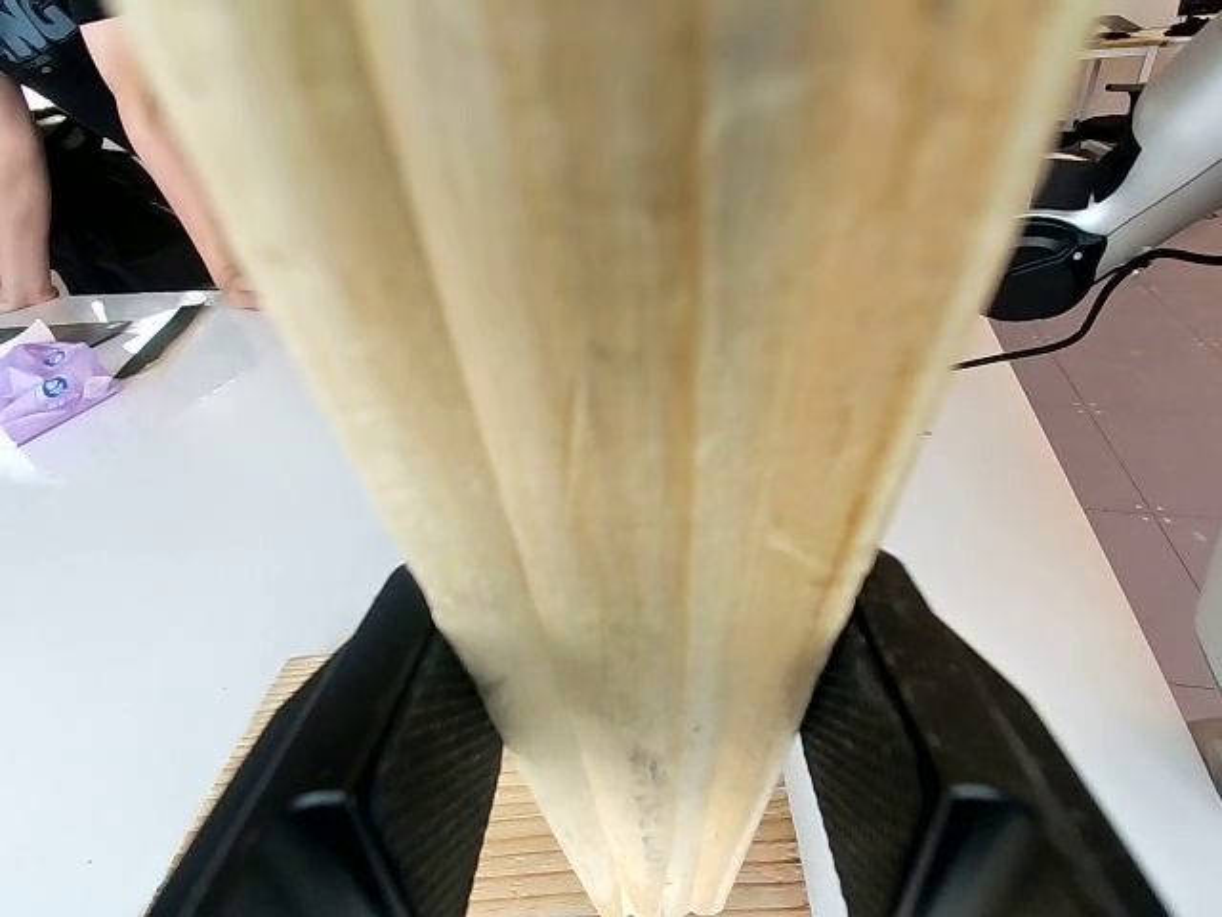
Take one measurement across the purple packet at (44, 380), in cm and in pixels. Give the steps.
Real size: about 8.3 cm
Opposite edges: (25, 345), (65, 419)
Apparent size = sqrt((65 - 25)^2 + (419 - 345)^2) = 84 px
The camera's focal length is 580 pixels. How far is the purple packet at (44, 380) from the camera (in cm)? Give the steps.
Depth = focal length * real size / apparent size = 580 * 8.3 / 84 = 57.3 cm
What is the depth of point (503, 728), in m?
0.08
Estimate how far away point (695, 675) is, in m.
0.07
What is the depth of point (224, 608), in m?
0.36
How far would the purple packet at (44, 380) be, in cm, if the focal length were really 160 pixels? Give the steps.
Depth = focal length * real size / apparent size = 160 * 8.3 / 84 = 15.8 cm
